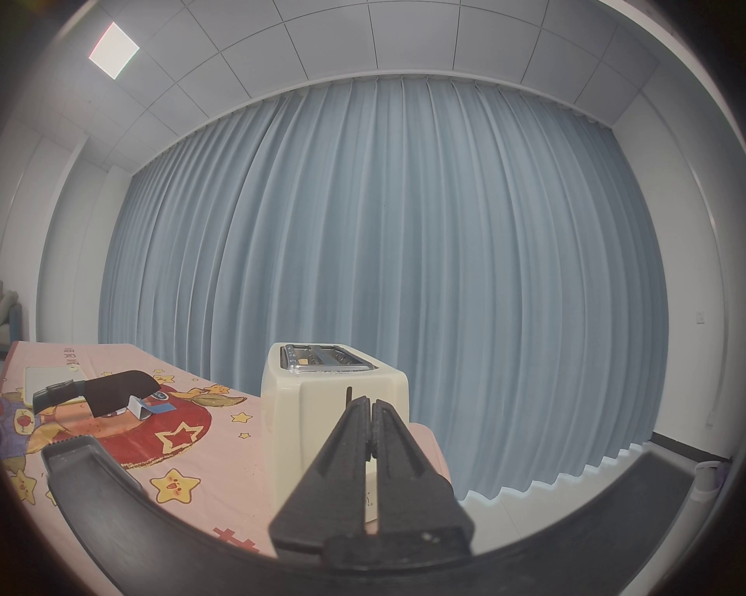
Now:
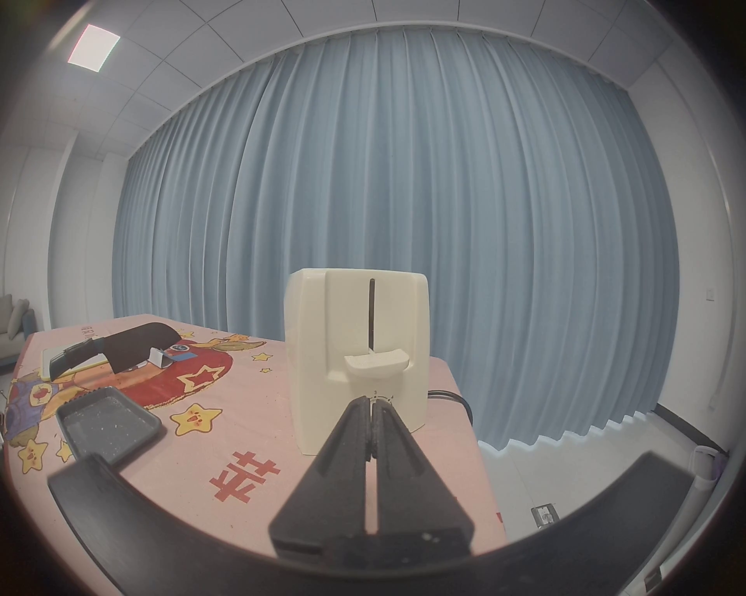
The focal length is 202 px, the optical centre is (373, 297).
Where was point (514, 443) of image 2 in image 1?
[506, 490]
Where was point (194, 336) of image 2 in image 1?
[174, 382]
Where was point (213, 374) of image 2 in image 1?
[192, 434]
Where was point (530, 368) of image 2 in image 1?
[521, 417]
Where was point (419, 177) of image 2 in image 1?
[410, 229]
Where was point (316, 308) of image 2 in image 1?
[291, 421]
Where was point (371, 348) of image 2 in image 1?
hidden
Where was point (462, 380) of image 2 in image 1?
[450, 433]
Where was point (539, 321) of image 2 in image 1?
[529, 370]
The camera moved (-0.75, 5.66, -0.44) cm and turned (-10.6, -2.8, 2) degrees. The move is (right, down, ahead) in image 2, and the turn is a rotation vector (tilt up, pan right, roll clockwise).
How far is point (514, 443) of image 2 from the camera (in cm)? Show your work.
Same point in image 1: (506, 490)
Lens distortion: too large to triangulate
Depth by eye ≈ 86.1 cm
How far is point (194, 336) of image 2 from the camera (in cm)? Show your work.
Same point in image 1: (174, 382)
Lens distortion: too large to triangulate
Depth by eye ≈ 42.5 cm
